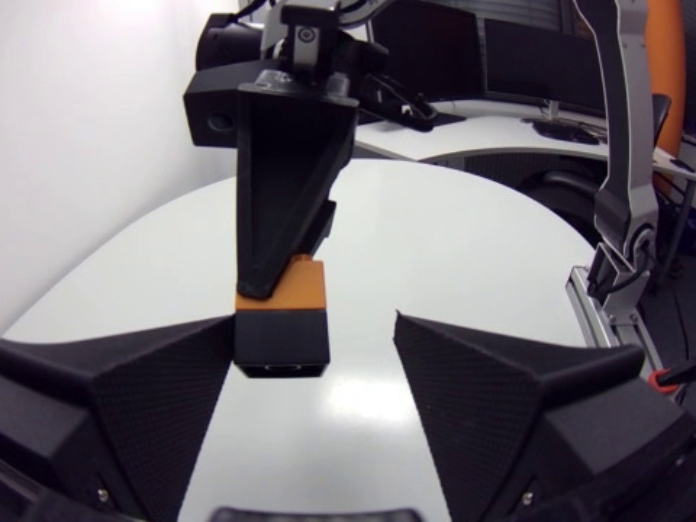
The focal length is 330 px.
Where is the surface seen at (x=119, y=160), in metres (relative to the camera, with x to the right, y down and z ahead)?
(-0.529, -0.229, 0.607)

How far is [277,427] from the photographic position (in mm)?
277

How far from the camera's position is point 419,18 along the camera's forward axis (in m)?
1.003

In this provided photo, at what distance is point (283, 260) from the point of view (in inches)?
4.21

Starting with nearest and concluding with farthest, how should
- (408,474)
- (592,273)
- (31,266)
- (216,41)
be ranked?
(216,41) → (408,474) → (592,273) → (31,266)

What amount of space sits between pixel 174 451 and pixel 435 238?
517mm

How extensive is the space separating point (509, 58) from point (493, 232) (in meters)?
1.190

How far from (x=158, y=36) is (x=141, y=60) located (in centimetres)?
10.0

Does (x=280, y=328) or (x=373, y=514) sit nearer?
(x=280, y=328)

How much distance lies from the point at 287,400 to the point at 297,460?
6.7cm

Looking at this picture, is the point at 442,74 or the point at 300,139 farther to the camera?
the point at 442,74

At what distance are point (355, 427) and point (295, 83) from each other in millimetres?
276

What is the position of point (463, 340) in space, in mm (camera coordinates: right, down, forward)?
(30, 21, 81)

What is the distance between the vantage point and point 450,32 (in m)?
1.093

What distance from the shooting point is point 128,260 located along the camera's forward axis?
1.722 feet

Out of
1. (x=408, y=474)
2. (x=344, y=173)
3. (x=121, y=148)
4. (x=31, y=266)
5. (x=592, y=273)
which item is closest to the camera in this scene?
(x=408, y=474)

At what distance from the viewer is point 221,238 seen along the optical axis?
575 mm

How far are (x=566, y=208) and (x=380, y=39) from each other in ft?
2.780

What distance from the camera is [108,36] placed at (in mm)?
462

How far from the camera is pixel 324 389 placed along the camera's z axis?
1.029 ft

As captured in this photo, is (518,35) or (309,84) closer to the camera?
(309,84)

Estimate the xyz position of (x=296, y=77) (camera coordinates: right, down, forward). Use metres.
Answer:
(-0.021, -0.079, 0.126)

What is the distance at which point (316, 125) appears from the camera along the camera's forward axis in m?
0.129
